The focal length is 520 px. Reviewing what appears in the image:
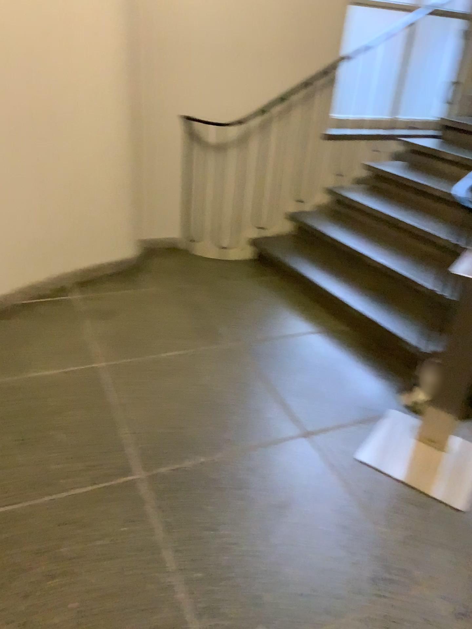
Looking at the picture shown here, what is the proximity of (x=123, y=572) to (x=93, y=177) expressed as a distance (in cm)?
220

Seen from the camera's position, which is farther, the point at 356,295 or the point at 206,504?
the point at 356,295

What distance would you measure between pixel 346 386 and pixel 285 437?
506mm

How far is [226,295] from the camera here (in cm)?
319

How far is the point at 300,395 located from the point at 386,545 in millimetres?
794

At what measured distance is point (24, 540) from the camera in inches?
61.3

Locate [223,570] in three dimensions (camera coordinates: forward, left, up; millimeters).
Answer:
(1530, 33, -772)

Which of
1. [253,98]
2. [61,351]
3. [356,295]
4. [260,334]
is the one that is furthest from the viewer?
[253,98]

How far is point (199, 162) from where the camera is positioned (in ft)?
12.0

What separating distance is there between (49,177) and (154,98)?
969 mm

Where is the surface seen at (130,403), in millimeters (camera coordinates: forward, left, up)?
(2178, 439, -399)

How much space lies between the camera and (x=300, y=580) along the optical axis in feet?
5.00

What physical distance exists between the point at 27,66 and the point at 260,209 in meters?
1.98

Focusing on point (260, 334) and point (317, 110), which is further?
point (317, 110)

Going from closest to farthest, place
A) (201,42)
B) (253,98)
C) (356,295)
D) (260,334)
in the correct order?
(260,334)
(356,295)
(201,42)
(253,98)

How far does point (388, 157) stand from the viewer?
4074 millimetres

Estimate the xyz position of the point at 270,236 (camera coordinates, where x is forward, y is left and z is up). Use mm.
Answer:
(3885, -264, 536)

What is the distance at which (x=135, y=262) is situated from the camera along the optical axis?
11.4 feet

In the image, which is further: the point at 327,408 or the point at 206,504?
the point at 327,408

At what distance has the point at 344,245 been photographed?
3.29 metres

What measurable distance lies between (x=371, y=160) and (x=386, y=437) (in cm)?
271

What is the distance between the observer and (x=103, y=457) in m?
1.88

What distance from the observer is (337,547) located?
1.63 m
